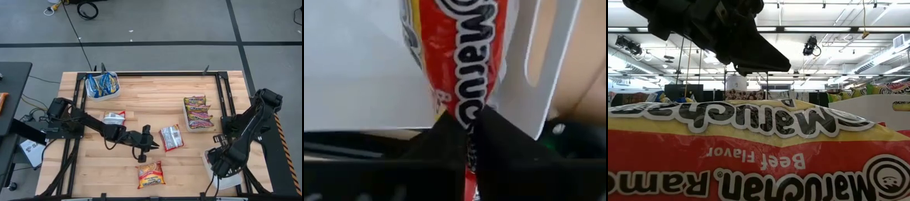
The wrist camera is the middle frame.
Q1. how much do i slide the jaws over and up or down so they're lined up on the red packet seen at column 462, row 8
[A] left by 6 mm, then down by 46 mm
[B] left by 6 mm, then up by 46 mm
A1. B

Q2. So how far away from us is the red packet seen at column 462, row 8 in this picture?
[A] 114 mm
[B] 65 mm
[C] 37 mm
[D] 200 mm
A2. B

